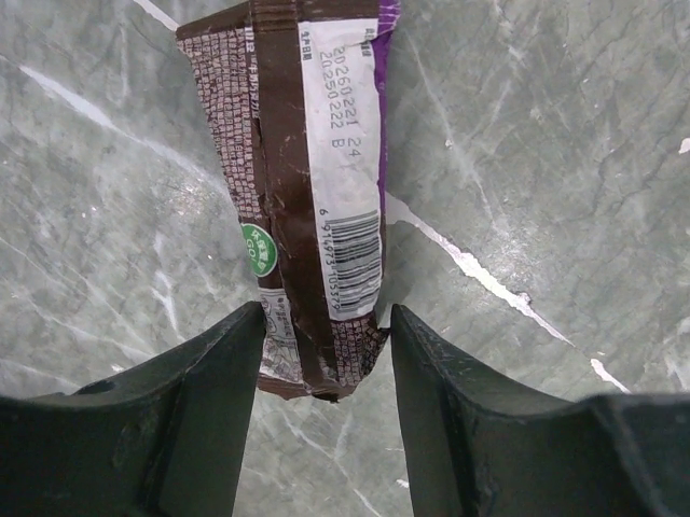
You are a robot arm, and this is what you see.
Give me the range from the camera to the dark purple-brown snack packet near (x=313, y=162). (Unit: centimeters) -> About 10.4 centimeters
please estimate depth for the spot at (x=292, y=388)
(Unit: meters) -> About 0.136 meters
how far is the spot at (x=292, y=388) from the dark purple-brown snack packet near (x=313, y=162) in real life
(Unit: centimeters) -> About 7.3 centimeters
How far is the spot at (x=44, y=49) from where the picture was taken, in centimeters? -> About 13.0 centimeters
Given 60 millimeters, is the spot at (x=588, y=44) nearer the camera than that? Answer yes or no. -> No
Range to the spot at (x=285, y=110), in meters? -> About 0.100 meters
